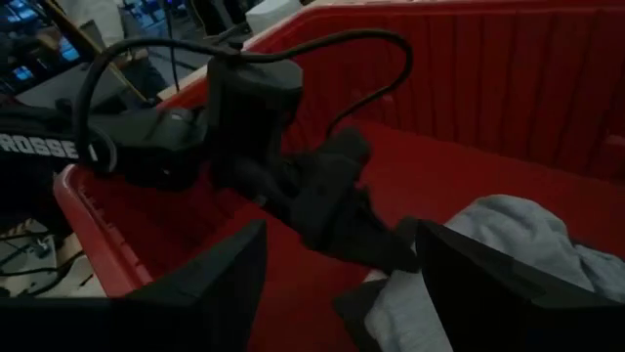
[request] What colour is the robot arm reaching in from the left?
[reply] The robot arm is black.
[request] State the distance between the gripper fingertips and the grey garment near column 508, row 243. Measure in cm.
[reply] 19.7 centimetres
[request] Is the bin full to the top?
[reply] No, it's mostly empty.
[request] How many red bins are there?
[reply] One.
